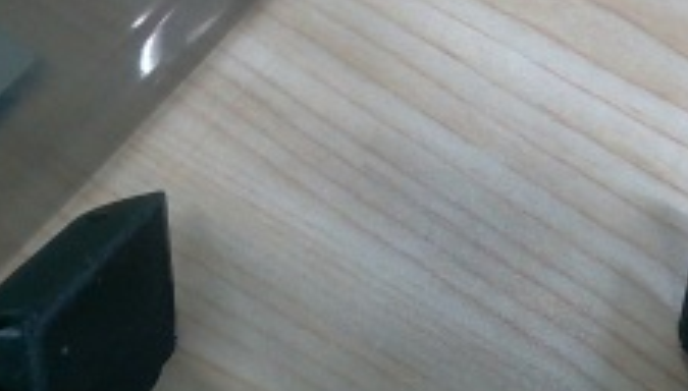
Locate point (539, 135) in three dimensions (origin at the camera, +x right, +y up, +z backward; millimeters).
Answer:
(35, 11, -118)

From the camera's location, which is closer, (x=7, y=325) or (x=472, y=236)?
(x=7, y=325)

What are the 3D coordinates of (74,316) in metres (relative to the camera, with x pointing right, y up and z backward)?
(-0.027, -0.012, -0.066)

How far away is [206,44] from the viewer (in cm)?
13.0

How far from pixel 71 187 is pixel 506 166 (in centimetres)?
7.5

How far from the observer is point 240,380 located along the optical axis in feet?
0.325

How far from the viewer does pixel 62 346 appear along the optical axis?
6.4 cm

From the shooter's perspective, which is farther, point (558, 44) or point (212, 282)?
point (558, 44)

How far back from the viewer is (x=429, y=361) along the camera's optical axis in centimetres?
9.9

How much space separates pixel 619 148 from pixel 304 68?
0.059 m

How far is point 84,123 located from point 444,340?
0.075 meters

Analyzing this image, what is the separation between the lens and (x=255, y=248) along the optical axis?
109 mm

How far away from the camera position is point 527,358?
0.099 meters

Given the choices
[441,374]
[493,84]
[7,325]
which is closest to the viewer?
[7,325]

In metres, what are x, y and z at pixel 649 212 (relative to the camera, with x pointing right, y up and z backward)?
(0.051, -0.003, -0.110)

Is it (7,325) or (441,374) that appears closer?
(7,325)

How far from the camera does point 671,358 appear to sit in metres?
0.098

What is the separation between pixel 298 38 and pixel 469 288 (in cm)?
6.0

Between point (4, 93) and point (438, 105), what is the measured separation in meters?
0.081

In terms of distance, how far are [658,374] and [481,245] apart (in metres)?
0.033

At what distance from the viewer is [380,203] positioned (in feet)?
0.369

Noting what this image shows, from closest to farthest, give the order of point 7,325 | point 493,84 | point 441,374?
point 7,325, point 441,374, point 493,84

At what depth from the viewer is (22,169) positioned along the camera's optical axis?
0.117 metres
